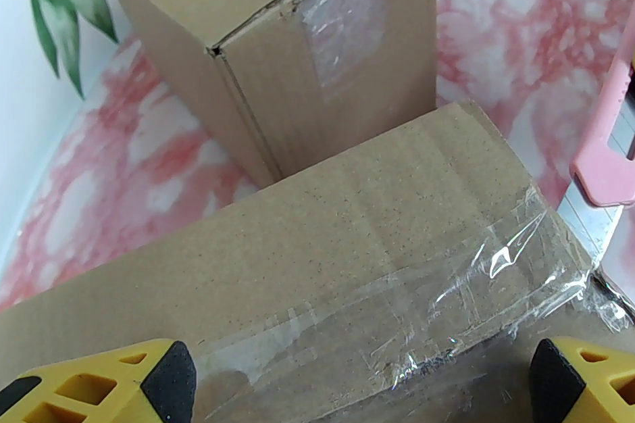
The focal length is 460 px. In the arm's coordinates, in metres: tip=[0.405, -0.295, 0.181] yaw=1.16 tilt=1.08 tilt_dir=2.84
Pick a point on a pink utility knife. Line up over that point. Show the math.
Pink utility knife: pixel (621, 120)
Where the gripper would land: (346, 360)
Gap right in the picture ≈ 0.086 m
Gap up in the picture ≈ 0.058 m
Picture right, in the arm's axes = (cos(yaw), sin(yaw)) = (cos(1.16), sin(1.16)) = (0.399, 0.917)
Picture up, in the arm's axes = (-sin(yaw), cos(yaw)) = (-0.917, 0.399)
Move = gap right × picture right + gap up × picture up = 0.086 × (0.399, 0.917) + 0.058 × (-0.917, 0.399) = (-0.019, 0.102) m
New position = tip + move = (0.405, -0.295) + (-0.019, 0.102) = (0.386, -0.193) m
Length of the move = √((-0.019)² + 0.102²) = 0.104 m
Already lined up (within 0.02 m)? 0.104 ≥ 0.02, so no
